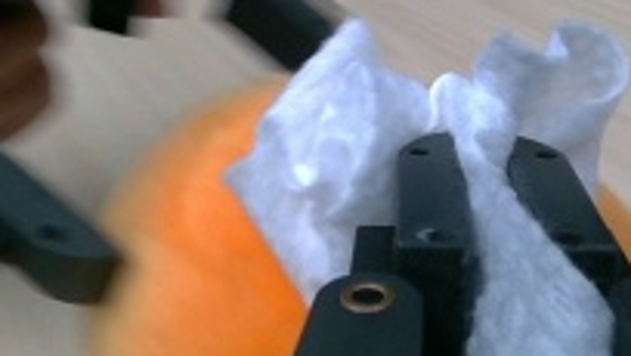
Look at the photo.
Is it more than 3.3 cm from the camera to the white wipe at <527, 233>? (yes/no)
Yes.
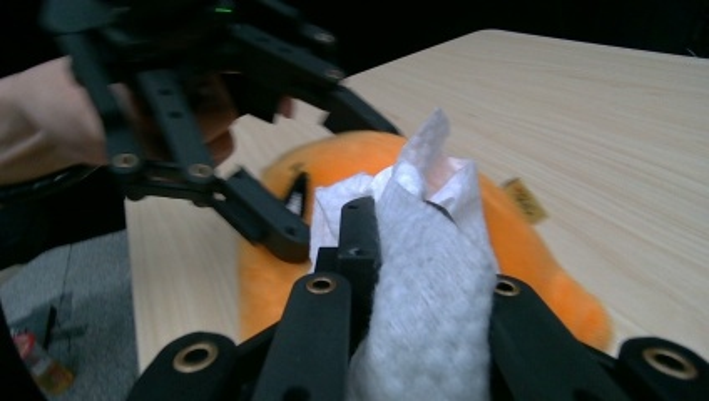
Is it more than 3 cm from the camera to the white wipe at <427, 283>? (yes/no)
Yes.
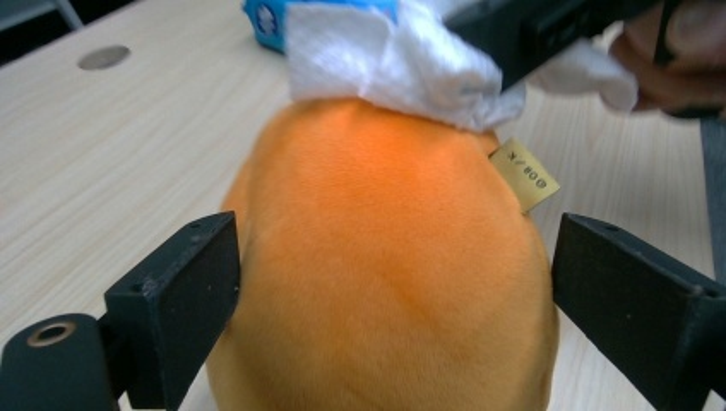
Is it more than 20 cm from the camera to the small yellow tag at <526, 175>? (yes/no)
No.
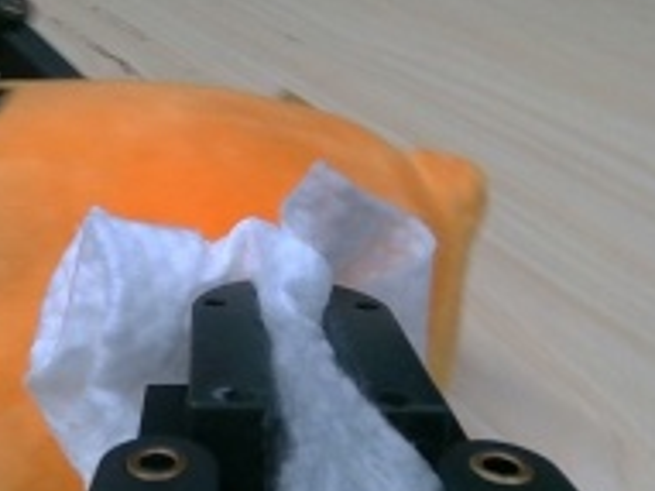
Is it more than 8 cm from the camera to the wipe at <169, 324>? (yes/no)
Yes.
